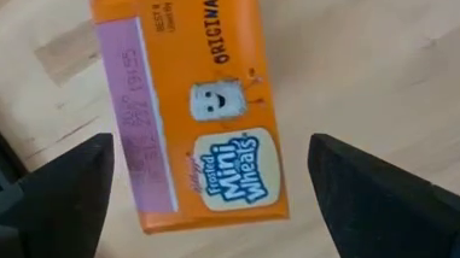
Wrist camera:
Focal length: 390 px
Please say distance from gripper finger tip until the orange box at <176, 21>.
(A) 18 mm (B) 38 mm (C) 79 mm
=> (B) 38 mm
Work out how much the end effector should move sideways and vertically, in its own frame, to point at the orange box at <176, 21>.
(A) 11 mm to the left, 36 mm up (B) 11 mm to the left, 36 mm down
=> (A) 11 mm to the left, 36 mm up
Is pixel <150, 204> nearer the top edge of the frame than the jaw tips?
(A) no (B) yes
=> (A) no
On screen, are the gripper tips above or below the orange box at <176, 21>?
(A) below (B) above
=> (A) below
